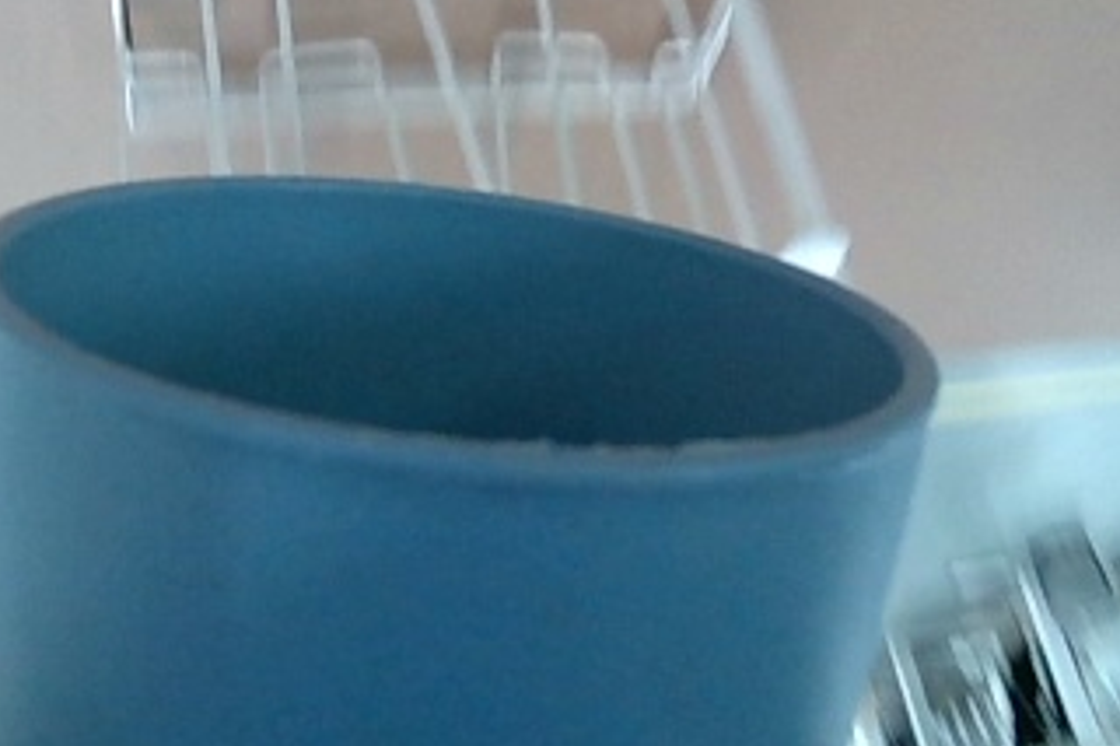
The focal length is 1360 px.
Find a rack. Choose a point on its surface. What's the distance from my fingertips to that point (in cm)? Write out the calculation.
Where the fingertips would meet: at (415, 721), depth: about 16.4 cm
Rack: at (460, 36), depth: about 51.8 cm
Ahead = object depth - fingertip depth = 51.8 - 16.4 = 35.4 cm
Right of the fingertips: about -0.5 cm
Down from the fingertips: about -12.7 cm
Straight-line distance = sqrt(ahead^2 + right^2 + down^2) = sqrt(35.4^2 + (-0.5)^2 + (-12.7)^2) = 37.6 cm
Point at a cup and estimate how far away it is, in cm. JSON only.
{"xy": [421, 614], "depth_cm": 8.1}
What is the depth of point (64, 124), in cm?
51.9
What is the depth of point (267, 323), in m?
0.14
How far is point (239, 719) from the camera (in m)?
0.08
